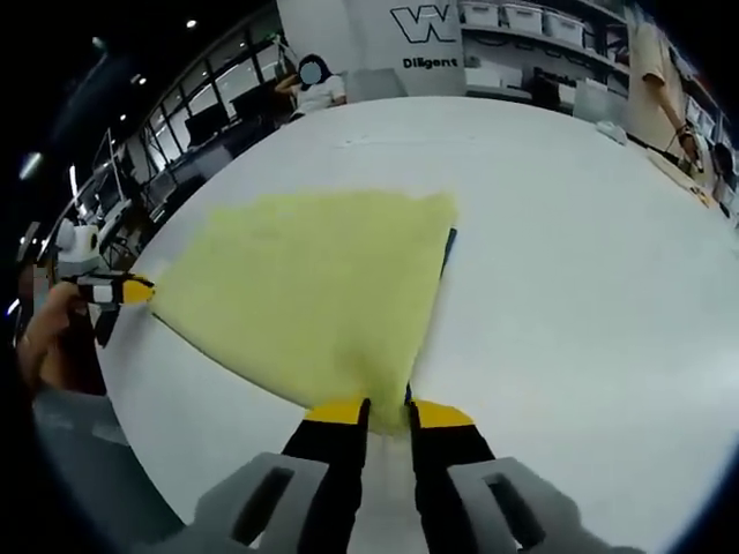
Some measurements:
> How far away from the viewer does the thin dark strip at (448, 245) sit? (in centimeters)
Somewhere near 18.9 cm.
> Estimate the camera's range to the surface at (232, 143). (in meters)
It's roughly 1.496 m from the lens.
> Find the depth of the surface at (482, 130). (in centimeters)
I'd estimate 37.4 cm.
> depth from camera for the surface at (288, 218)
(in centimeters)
Approximately 25.3 cm.
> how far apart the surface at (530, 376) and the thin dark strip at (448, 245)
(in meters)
0.118 m
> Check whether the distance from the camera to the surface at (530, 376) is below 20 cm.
yep
